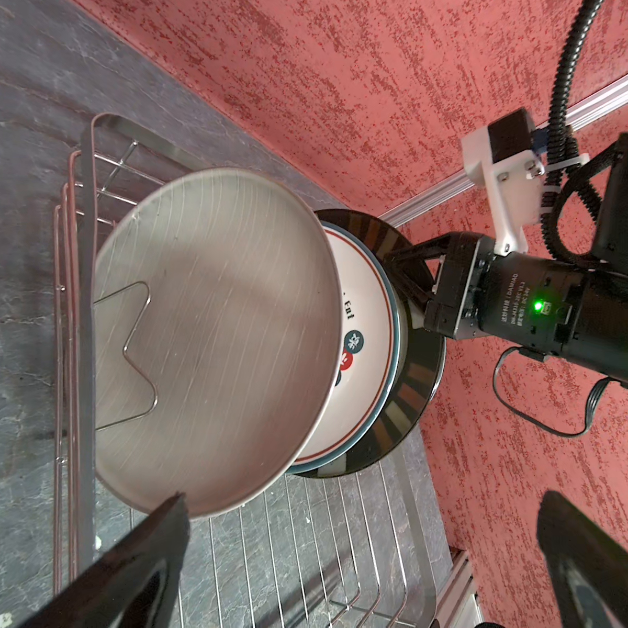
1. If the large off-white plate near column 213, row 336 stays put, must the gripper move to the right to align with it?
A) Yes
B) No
B
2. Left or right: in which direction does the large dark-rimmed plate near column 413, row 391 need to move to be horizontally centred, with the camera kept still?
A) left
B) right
A
